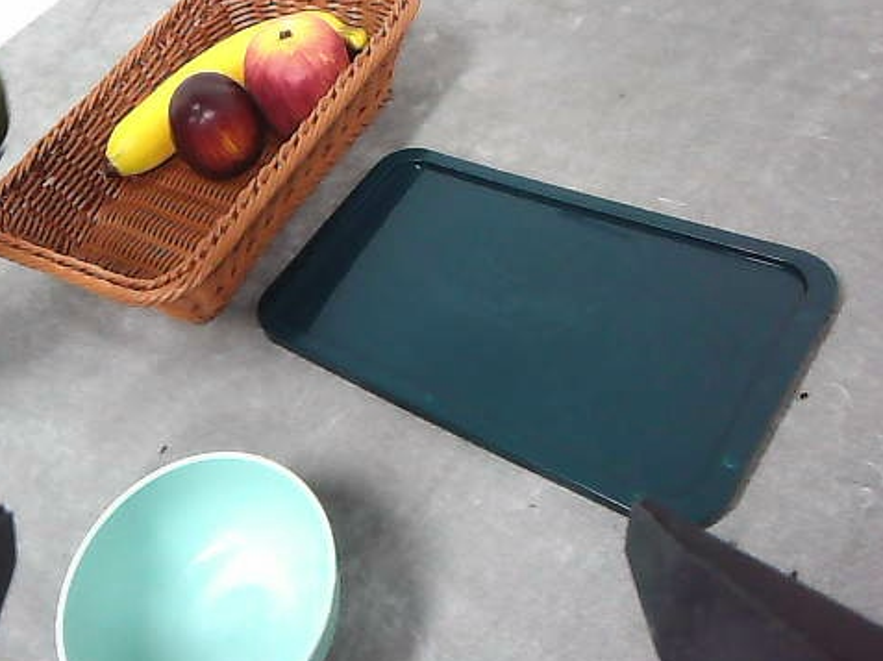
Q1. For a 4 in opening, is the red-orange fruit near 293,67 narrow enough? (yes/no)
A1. Yes.

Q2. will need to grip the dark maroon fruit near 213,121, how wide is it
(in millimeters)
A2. ~66 mm.

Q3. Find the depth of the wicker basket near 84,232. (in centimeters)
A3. ~57.3 cm.

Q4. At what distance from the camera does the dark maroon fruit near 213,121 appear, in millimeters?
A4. ~524 mm.

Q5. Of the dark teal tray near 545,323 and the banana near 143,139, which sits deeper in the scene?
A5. The banana.

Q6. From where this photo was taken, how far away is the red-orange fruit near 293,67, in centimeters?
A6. ~51.9 cm.

